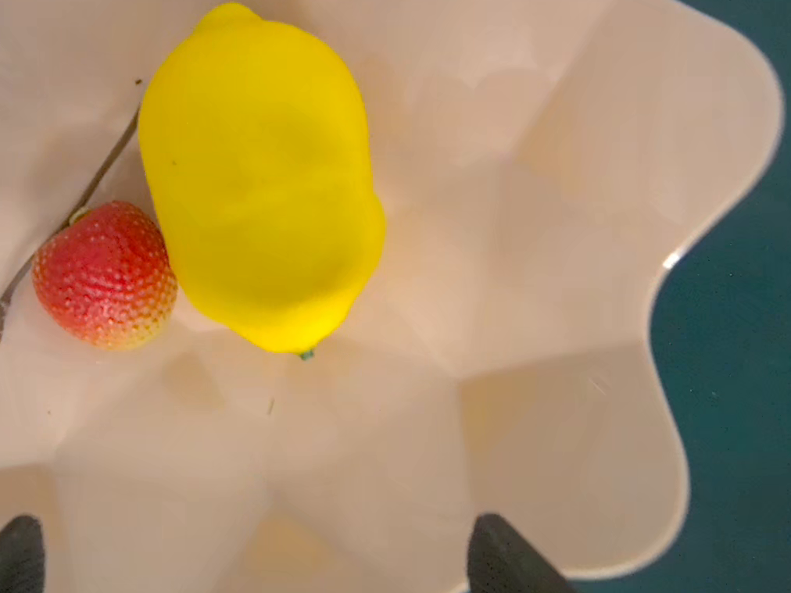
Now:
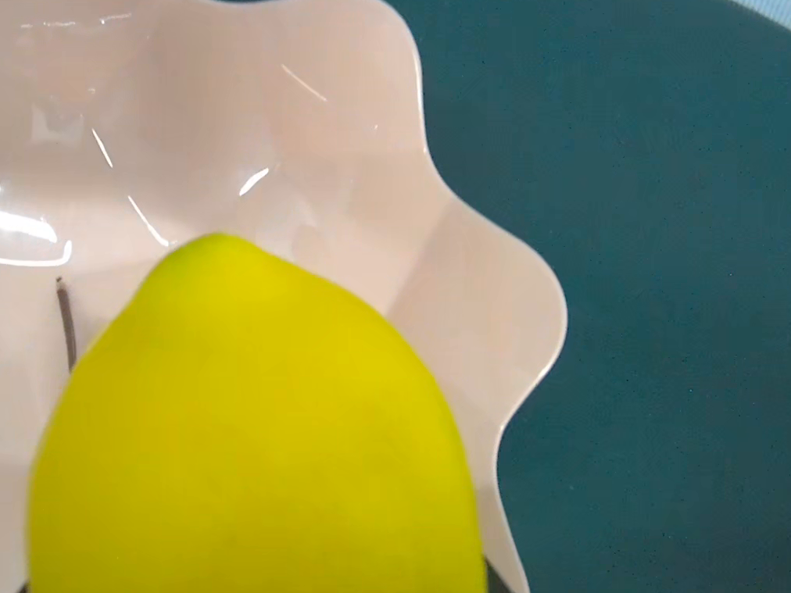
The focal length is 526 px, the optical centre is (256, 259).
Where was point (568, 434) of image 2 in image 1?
[719, 342]
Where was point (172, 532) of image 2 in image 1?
moved
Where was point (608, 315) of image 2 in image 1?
[790, 208]
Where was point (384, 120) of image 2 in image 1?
out of view
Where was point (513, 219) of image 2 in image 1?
hidden
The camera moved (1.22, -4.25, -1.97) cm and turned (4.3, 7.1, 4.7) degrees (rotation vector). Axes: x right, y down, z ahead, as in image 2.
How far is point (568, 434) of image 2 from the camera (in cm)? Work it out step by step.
In image 1: (719, 342)
Lens distortion: small, but non-square pixels can throw off triangulation
Depth by eye ≈ 24.0 cm
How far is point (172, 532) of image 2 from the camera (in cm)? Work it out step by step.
In image 1: it moved, so can't triangulate
Depth by eye ≈ 6.0 cm
